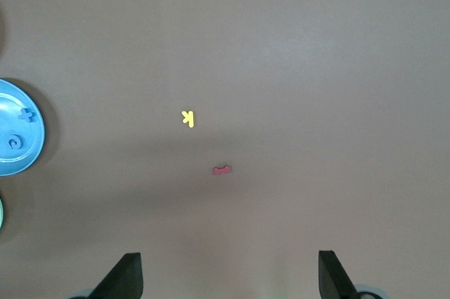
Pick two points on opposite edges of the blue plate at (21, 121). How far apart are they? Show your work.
Physical size ~ 16.1 cm
Edge pixels: (22, 91), (22, 170)
Size in the image = 170 - 91 = 79 px
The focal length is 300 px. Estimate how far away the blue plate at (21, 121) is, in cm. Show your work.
Depth = focal length * physical size / size in the image = 300 * 16.1 / 79 = 61.1 cm
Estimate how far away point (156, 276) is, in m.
0.689
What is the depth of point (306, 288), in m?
0.704
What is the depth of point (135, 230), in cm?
66.6
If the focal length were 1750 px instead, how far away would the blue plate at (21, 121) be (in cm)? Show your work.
Depth = focal length * physical size / size in the image = 1750 * 16.1 / 79 = 356.6 cm
